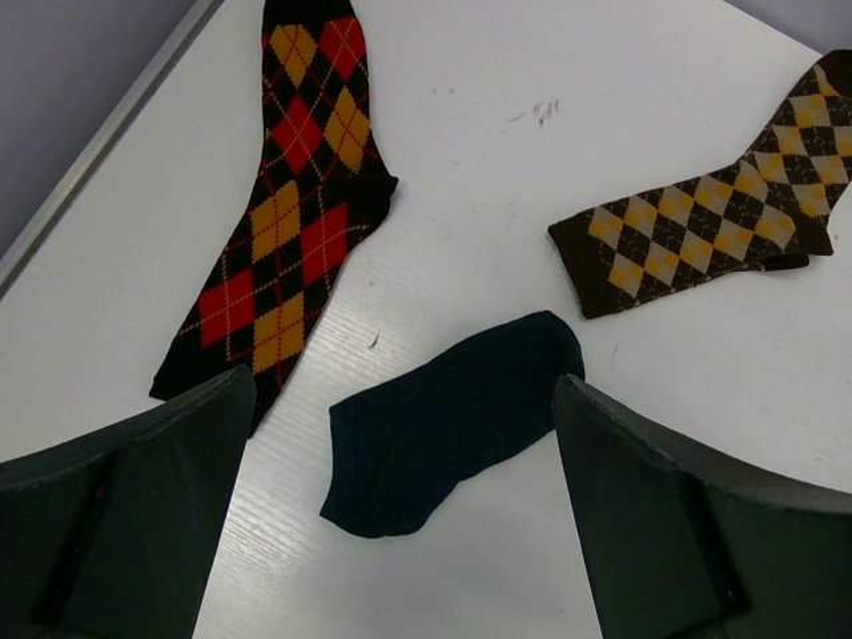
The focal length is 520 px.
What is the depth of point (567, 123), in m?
0.391
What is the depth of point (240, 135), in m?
0.363
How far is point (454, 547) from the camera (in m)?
0.328
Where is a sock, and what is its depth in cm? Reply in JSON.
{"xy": [418, 433], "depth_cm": 32.9}
